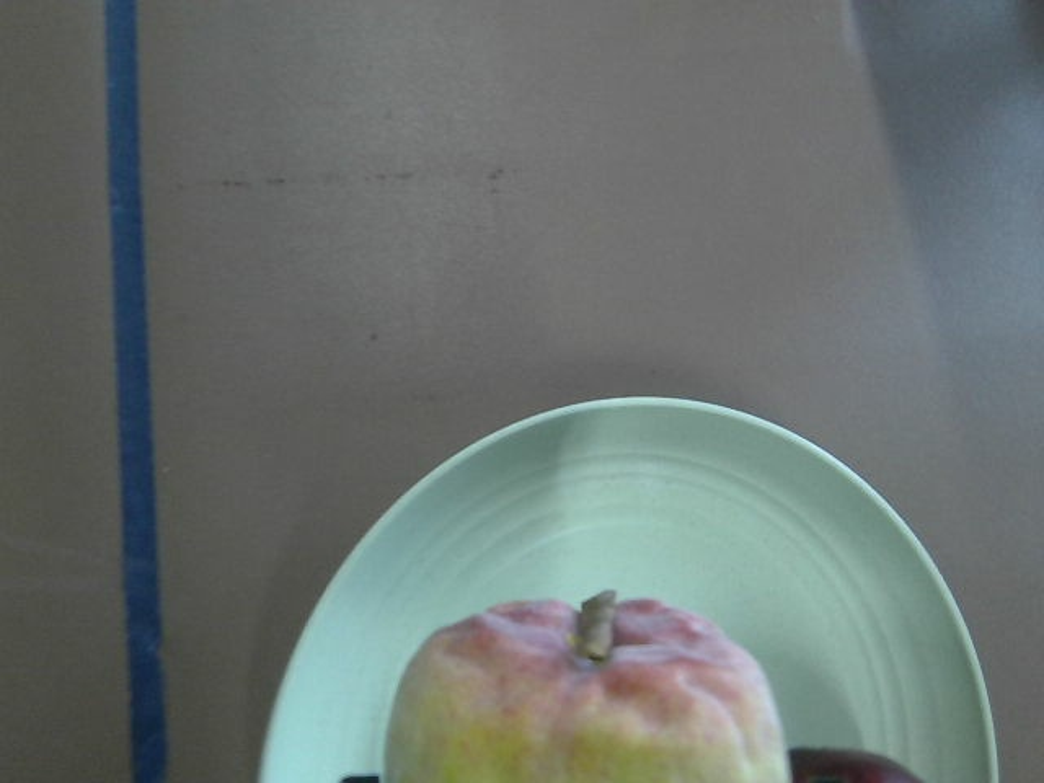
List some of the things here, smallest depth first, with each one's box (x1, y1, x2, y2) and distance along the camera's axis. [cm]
1. blue tape strip: [104, 0, 166, 783], 24.1 cm
2. light green plate: [261, 398, 997, 783], 26.1 cm

